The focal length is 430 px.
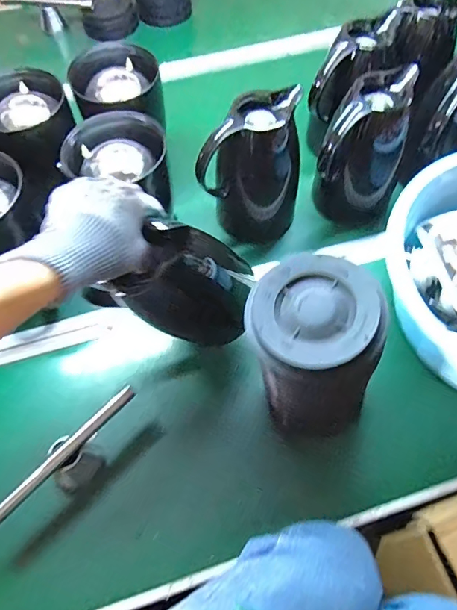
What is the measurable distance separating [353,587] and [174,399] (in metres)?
0.301

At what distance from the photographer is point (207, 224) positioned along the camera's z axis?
2.420 feet

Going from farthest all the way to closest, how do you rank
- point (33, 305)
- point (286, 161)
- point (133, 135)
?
1. point (286, 161)
2. point (133, 135)
3. point (33, 305)

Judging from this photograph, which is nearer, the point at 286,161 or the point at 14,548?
the point at 14,548

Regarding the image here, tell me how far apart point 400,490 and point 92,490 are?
1.227 ft

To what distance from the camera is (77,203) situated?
375mm

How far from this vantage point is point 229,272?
587 millimetres

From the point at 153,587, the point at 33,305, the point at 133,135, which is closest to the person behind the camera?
the point at 33,305

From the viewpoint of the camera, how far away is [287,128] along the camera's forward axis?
57.8 centimetres

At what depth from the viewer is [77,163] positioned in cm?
56.9

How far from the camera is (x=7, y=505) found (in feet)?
1.521

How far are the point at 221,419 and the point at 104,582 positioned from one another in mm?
227

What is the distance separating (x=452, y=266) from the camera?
0.584 meters

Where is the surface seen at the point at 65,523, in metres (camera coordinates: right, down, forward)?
(-0.193, 0.259, 0.509)

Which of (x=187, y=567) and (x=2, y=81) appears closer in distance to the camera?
(x=187, y=567)

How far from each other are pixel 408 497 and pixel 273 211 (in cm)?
43.3

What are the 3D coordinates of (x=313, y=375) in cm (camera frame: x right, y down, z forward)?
(10.9, 9.0, 55.2)

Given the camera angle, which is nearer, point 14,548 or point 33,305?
point 33,305

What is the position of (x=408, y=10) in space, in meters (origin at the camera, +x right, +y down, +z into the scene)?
(0.280, -0.459, 0.680)

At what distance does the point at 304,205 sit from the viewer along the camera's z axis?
73.6 centimetres

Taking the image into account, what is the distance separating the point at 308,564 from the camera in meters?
0.382

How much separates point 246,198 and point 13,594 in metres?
0.580

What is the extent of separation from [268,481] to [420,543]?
17.9cm
